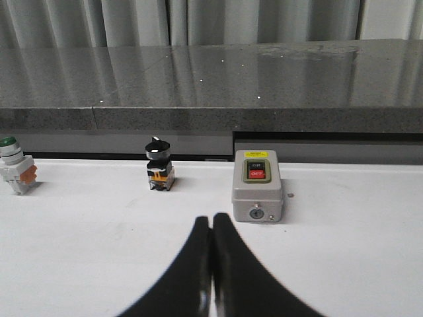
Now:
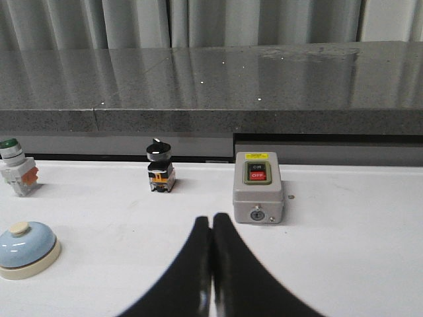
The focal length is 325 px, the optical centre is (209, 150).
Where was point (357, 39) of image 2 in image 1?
[357, 38]
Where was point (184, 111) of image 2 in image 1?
[183, 109]
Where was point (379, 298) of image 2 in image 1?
[378, 296]
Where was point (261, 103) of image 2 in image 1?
[260, 101]
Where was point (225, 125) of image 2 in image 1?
[225, 123]
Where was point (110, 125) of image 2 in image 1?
[109, 123]
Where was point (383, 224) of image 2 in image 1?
[382, 223]
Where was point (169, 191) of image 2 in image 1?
[168, 189]
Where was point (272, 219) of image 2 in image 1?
[272, 217]
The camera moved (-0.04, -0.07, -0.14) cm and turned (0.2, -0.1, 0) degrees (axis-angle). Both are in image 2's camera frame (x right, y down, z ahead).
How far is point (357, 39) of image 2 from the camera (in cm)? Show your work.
Match in image 1: (357, 38)
Lens distortion: small
Without the rotation = (357, 38) rotated by (-0.2, 0.1, 0) degrees = (358, 39)
Shift in x = 358 - 357 = 1 px, too small to triangulate
Depth: about 102.7 cm
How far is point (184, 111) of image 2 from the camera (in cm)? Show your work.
Match in image 1: (183, 109)
Lens distortion: small
Without the rotation = (183, 109) rotated by (-0.2, 0.1, 0) degrees = (184, 110)
Shift in y = 110 - 111 = -1 px, too small to triangulate
Depth: about 49.9 cm
